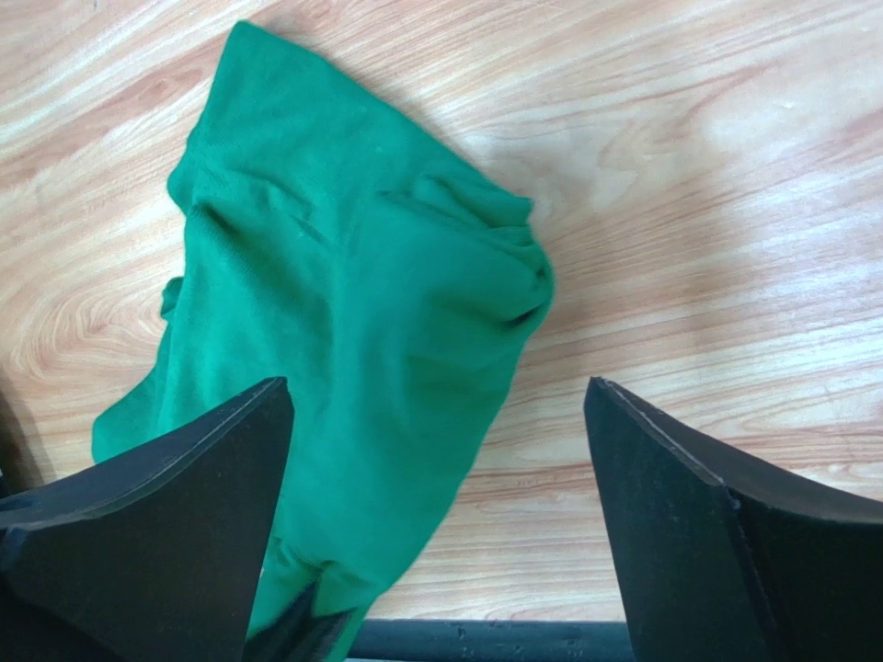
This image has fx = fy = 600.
Question: how far do I still have to push forward to be even with the green cloth @ [362, 288]
(in mm) A rough figure will do.
Answer: The green cloth @ [362, 288]: 70 millimetres.

Question: Can you see if the green cloth @ [362, 288] is left of the fingertips? Yes or no?
Answer: yes

